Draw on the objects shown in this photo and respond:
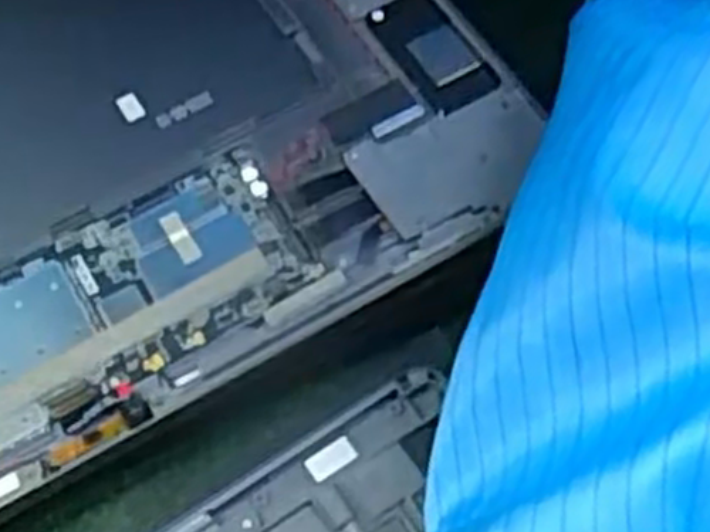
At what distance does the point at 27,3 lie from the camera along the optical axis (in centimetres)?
31.7

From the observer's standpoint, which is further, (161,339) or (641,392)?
(161,339)

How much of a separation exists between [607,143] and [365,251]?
0.247 ft

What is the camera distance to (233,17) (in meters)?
0.311

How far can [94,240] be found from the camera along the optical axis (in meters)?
0.277

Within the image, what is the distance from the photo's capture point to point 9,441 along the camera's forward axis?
0.830 ft

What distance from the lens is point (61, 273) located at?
27.2 cm

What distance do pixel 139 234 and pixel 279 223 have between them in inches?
1.40

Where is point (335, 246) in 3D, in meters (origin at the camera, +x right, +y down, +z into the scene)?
(-0.005, -0.005, 0.276)

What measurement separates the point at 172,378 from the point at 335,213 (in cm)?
5.9

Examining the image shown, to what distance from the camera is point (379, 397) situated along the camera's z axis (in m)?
0.260

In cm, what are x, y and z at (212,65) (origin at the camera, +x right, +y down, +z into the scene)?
(-4.0, -5.6, 30.4)

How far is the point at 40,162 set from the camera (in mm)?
290

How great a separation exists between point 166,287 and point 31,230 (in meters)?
0.040

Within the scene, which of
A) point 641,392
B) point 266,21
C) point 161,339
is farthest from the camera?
point 266,21

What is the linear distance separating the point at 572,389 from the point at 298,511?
0.076 m

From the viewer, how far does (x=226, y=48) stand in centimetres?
30.6

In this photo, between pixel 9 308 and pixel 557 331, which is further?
pixel 9 308

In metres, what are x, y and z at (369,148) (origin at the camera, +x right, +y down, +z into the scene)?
(0.004, -0.031, 0.289)

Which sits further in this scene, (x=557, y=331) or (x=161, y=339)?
(x=161, y=339)

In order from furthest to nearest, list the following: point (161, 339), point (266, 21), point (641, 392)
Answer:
point (266, 21) > point (161, 339) > point (641, 392)

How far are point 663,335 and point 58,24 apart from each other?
197 mm

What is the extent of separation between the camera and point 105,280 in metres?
0.272
